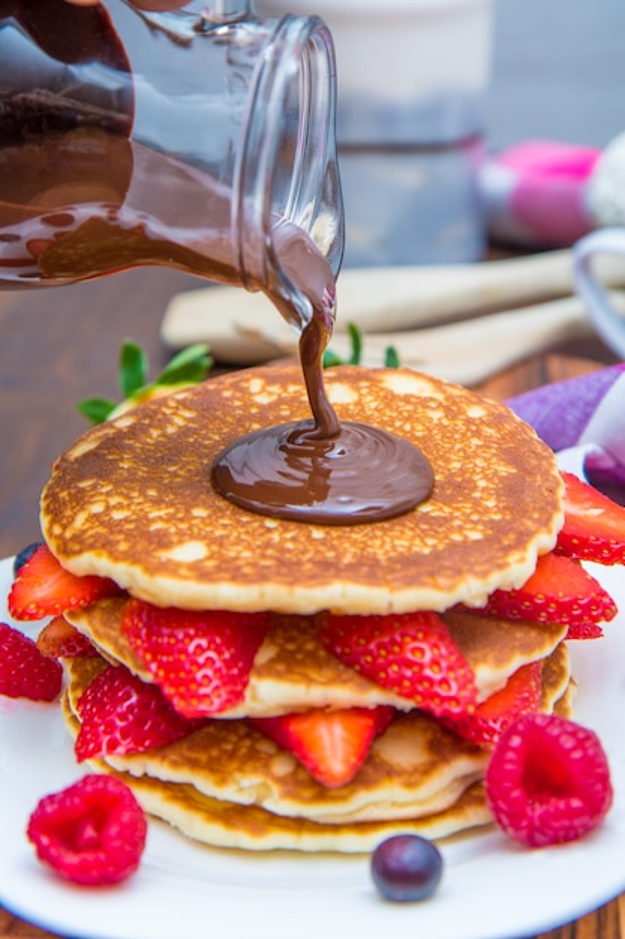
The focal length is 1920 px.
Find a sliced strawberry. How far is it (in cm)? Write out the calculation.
Pixel: (405, 657)
Endpoints: (319, 617), (475, 690)
Apparent span = √((475 − 319)² + (690 − 617)²) = 172 px
Physical span ≈ 3.2 cm
Distance from the camera = focal length × physical span / apparent span = 1920 × 3.2 / 172 = 35.7 cm
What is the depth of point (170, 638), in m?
0.36
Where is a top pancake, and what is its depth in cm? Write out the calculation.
Pixel: (299, 563)
Endpoints: (42, 504), (559, 500)
Apparent span = √((559 − 42)² + (504 − 500)²) = 517 px
Physical span ≈ 10.5 cm
Distance from the camera = focal length × physical span / apparent span = 1920 × 10.5 / 517 = 39.0 cm
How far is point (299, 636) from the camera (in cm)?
37.4
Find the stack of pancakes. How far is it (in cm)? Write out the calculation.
Pixel: (303, 576)
Endpoints: (47, 486), (568, 702)
Apparent span = √((568 − 47)² + (702 − 486)²) = 564 px
Physical span ≈ 11.0 cm
Distance from the camera = focal length × physical span / apparent span = 1920 × 11.0 / 564 = 37.4 cm
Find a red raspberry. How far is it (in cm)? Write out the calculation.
Pixel: (547, 780)
Endpoints: (547, 714), (549, 843)
Apparent span = √((549 − 547)² + (843 − 714)²) = 129 px
Physical span ≈ 2.4 cm
Distance from the camera = focal length × physical span / apparent span = 1920 × 2.4 / 129 = 35.7 cm
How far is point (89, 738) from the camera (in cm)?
37.3
